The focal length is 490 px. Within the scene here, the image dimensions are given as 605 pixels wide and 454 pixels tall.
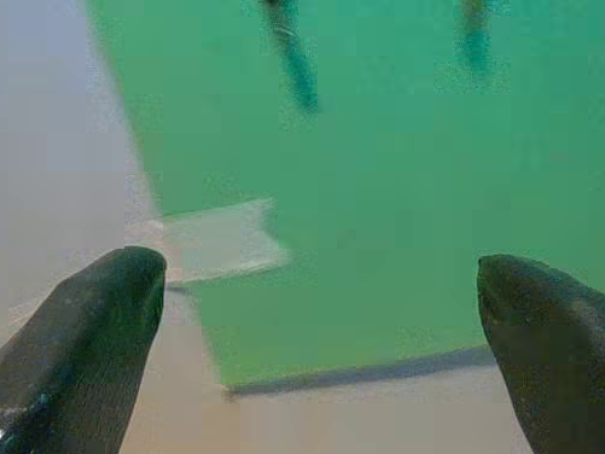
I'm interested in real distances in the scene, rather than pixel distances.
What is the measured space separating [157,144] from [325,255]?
124mm

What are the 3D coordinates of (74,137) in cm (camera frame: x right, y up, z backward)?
(-13.1, 5.2, -27.8)

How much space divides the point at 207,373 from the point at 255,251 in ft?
0.36

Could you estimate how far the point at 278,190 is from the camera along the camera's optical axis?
296 mm

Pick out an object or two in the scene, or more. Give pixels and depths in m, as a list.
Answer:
- pale tape strip [215,242]: 0.310 m

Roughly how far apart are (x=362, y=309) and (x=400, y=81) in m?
0.15

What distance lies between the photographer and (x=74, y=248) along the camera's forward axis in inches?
12.21

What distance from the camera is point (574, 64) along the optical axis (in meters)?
0.27

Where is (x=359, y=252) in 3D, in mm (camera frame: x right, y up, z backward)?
(36, -17, -318)

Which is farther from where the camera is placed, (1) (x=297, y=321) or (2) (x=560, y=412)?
(1) (x=297, y=321)

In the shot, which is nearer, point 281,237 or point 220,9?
point 220,9

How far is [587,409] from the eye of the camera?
2.74 inches

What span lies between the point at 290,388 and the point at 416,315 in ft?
0.36

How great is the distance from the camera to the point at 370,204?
30.3 cm

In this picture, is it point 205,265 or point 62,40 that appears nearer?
point 62,40

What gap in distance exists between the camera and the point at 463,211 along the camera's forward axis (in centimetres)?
30.9

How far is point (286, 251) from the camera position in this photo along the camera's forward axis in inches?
12.41

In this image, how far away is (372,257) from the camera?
320 millimetres
